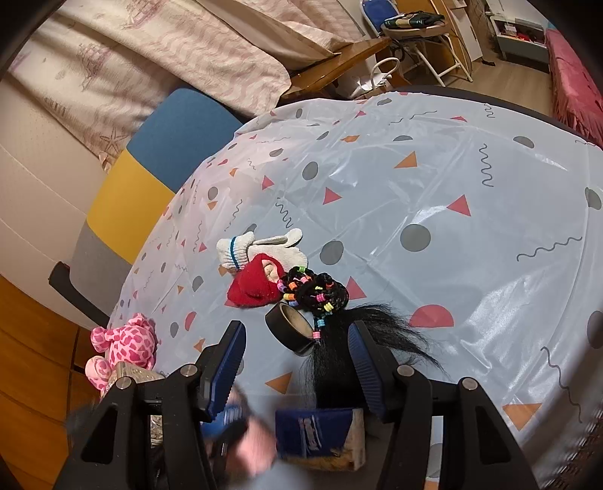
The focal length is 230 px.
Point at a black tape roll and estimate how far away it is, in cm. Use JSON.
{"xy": [288, 328], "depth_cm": 19.1}
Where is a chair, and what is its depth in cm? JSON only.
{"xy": [151, 166], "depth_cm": 70.4}
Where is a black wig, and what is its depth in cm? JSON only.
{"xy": [333, 352], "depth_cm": 17.9}
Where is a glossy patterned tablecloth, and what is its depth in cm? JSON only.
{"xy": [433, 181], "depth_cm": 21.2}
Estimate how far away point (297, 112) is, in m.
0.524
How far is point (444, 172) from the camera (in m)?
0.207
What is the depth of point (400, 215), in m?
0.222
